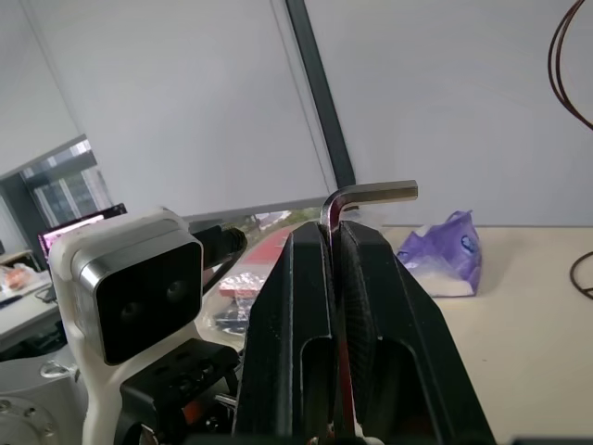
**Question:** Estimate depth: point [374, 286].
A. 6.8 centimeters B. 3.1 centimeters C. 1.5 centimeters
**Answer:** A

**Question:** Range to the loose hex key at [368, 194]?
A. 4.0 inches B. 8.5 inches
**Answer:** A

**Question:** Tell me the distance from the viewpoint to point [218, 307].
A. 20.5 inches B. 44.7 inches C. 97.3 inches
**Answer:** A

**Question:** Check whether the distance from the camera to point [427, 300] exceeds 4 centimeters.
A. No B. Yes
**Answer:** B

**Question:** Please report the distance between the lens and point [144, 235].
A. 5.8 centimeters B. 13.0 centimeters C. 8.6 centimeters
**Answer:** B

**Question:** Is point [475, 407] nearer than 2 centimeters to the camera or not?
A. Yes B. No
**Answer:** B

